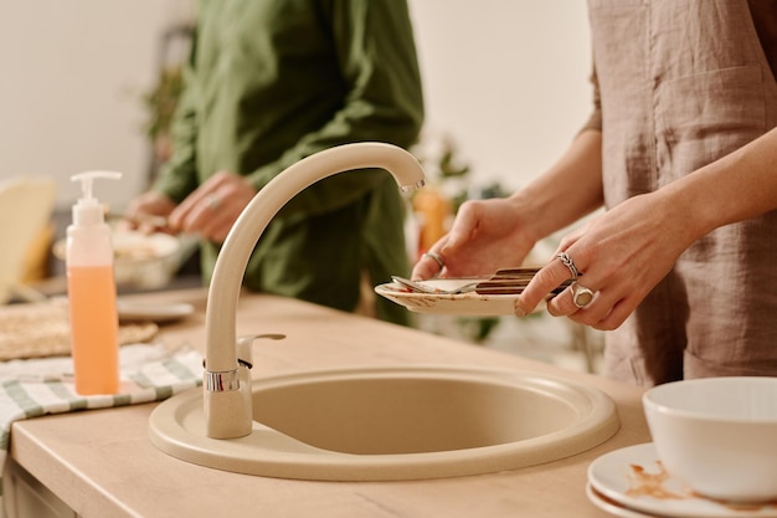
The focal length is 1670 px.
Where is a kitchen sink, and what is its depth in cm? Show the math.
Location: (395, 425)
Edges: (149, 432), (615, 414)
Size in pixels = √((615 - 149)² + (432 - 414)²) = 466 px
Actual size ≈ 47.5 cm
Distance = focal length × actual size / size in pixels = 1670 × 47.5 / 466 = 170.2 cm
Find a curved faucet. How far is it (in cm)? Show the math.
Location: (235, 263)
Edges: (207, 435), (346, 144)
Size in pixels = √((346 - 207)² + (435 - 144)²) = 322 px
Actual size ≈ 28.7 cm
Distance = focal length × actual size / size in pixels = 1670 × 28.7 / 322 = 148.8 cm
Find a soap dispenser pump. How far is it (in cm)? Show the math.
Location: (93, 293)
Edges: (86, 172), (96, 393)
Size in pixels = √((96 - 86)² + (393 - 172)²) = 221 px
Actual size ≈ 22.7 cm
Distance = focal length × actual size / size in pixels = 1670 × 22.7 / 221 = 171.5 cm
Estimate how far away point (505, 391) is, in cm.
169.9
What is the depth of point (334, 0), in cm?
242.3
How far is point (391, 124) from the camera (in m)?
2.436
